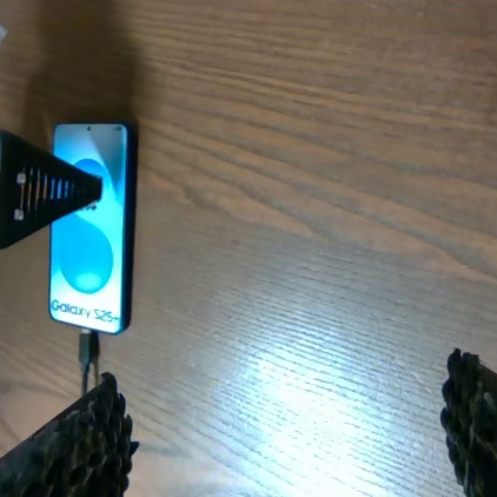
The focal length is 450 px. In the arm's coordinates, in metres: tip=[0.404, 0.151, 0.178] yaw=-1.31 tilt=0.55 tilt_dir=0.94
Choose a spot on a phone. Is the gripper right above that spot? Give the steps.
Phone: pixel (91, 234)
Spot straight below the gripper: (382, 301)
Gap right in the image ≈ -0.214 m
Gap up in the image ≈ 0.040 m
Image right, in the arm's axes = (cos(yaw), sin(yaw)) = (cos(-1.31), sin(-1.31)) = (0.258, -0.966)
Image up, in the arm's axes = (-sin(yaw), cos(yaw)) = (0.966, 0.258)
Move = gap right * image right + gap up * image up = -0.214 * (0.258, -0.966) + 0.040 * (0.966, 0.258) = (-0.017, 0.217) m
Goal = tip + move = (0.404, 0.151) + (-0.017, 0.217) = (0.387, 0.368) m
Distance to move = sqrt((-0.017)^2 + 0.217^2) = 0.218 m
Lined up (within 0.02 m)? 0.218 >= 0.02, so no
